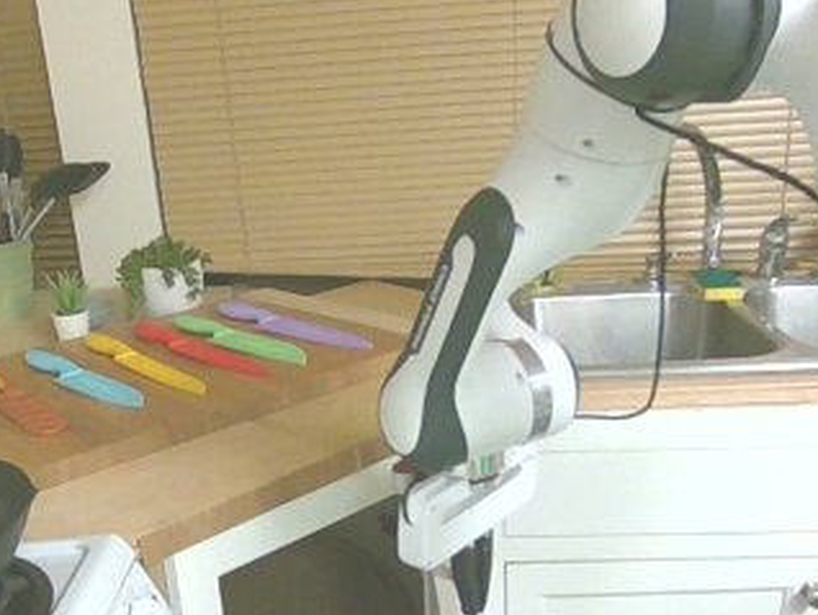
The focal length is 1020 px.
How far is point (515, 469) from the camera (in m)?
1.067
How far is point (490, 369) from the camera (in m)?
0.863
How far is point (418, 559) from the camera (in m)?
0.977
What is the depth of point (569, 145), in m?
0.715
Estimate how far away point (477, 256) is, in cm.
75.5
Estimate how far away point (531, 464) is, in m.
1.077
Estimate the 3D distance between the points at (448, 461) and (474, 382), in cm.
7.0
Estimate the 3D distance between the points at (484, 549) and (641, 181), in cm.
46.1
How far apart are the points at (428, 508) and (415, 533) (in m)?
0.028
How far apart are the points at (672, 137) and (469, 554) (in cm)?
48.6
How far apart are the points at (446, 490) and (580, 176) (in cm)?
36.4
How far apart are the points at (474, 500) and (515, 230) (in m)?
0.357
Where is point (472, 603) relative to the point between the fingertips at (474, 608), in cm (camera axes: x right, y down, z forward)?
-0.5, -0.8, -1.4
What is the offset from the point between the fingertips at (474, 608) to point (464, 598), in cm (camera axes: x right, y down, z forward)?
-1.2, -1.3, -0.9
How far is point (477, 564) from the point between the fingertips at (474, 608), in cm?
6.1
